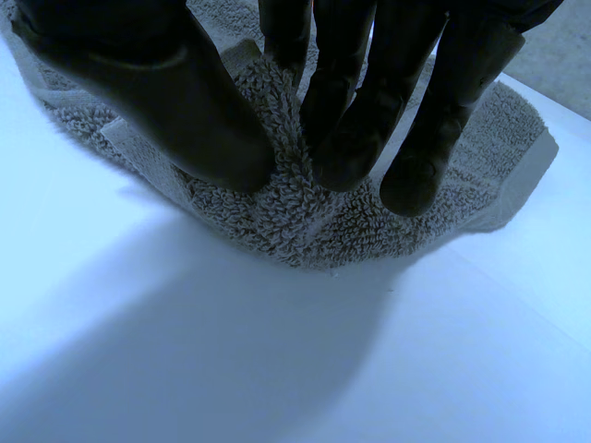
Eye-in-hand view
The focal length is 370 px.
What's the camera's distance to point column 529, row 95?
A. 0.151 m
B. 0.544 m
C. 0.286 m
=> B
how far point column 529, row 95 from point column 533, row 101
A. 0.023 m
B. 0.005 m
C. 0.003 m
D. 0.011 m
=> A
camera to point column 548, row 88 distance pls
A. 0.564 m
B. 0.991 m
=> A
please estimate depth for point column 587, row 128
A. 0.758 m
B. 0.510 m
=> B
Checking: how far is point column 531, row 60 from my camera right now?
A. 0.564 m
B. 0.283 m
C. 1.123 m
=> A
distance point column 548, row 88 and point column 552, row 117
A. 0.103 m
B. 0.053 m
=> A
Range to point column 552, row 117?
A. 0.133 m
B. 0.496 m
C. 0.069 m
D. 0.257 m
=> B
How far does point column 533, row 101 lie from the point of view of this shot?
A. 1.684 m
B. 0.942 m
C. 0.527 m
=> C
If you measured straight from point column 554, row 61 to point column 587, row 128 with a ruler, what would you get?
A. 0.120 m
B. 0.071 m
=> A
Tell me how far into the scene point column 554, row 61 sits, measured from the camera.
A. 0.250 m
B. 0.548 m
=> B
